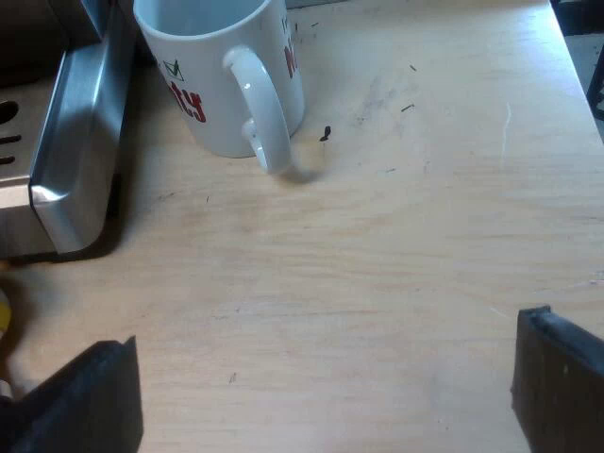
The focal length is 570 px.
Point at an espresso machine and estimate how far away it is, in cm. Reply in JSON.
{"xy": [66, 49], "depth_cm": 36.8}
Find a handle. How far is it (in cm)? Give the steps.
Pixel: (265, 129)
Edges: (240, 46), (277, 173)
Size in the image = √((277 - 240)² + (173 - 46)²) = 132 px
True size ≈ 7.1 cm
Distance = focal length × true size / size in the image = 570 × 7.1 / 132 = 30.7 cm
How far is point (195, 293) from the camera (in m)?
0.323
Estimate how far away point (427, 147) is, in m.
0.354
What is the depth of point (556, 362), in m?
0.092
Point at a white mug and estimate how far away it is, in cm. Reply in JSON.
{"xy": [225, 57], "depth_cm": 29.9}
